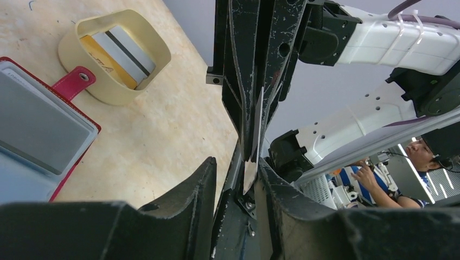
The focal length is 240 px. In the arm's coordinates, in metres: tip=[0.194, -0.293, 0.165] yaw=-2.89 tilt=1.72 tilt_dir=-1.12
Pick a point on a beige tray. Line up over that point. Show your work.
Beige tray: pixel (107, 90)
Where the gripper would land: (94, 240)
Error right in the picture ~ -0.077 m (measured parallel to the ground, though from here the point appears right of the landing spot)
Error up in the picture ~ 0.137 m
Picture right, in the arm's axes = (cos(yaw), sin(yaw)) = (cos(-2.89), sin(-2.89)) = (-0.969, -0.249)
Picture up, in the arm's axes = (-sin(yaw), cos(yaw)) = (0.249, -0.969)
Move = error right * picture right + error up * picture up = -0.077 * (-0.969, -0.249) + 0.137 * (0.249, -0.969) = (0.109, -0.114) m
Target = tip + move = (0.194, -0.293) + (0.109, -0.114) = (0.303, -0.407) m
Length of the move = sqrt(0.109**2 + (-0.114)**2) = 0.158 m
Lined up before the move (within 0.02 m)? 0.158 >= 0.02, so no
